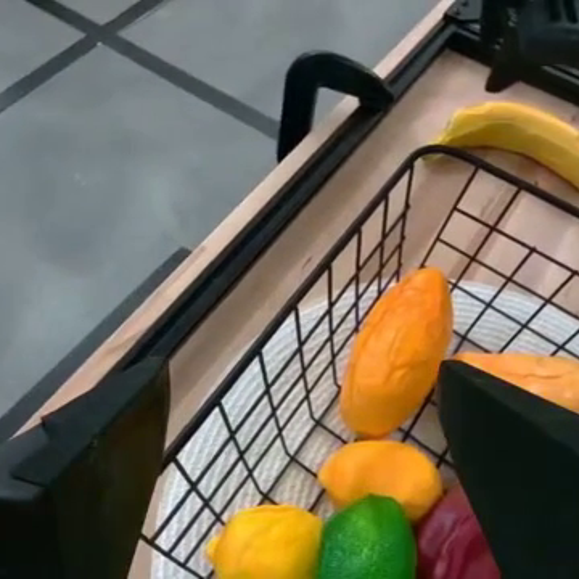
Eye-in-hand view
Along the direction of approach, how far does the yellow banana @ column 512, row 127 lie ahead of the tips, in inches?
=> 14.5 in
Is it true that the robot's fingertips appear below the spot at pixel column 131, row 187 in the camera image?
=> yes
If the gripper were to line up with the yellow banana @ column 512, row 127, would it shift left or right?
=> right
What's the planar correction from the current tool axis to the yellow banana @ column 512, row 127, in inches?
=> right: 7.8 in, then up: 1.5 in
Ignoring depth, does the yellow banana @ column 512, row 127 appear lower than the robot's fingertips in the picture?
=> no
